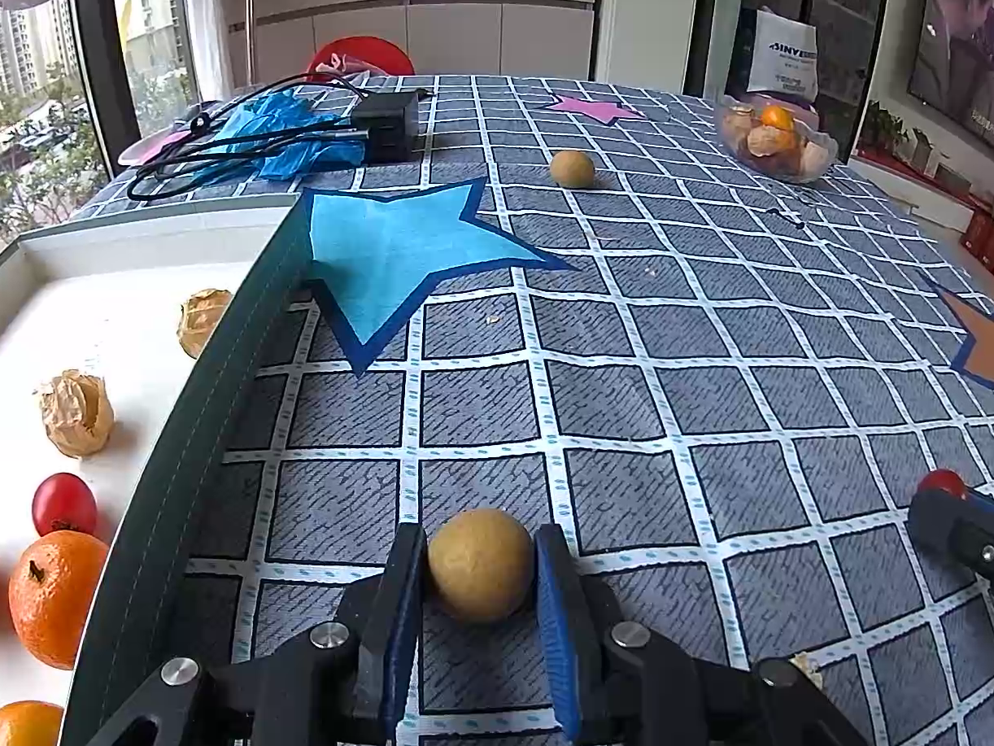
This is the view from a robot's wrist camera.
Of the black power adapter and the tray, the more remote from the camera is the black power adapter.
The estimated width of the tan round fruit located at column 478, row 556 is 2.3 cm.
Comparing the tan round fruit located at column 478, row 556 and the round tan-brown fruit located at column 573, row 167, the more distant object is the round tan-brown fruit.
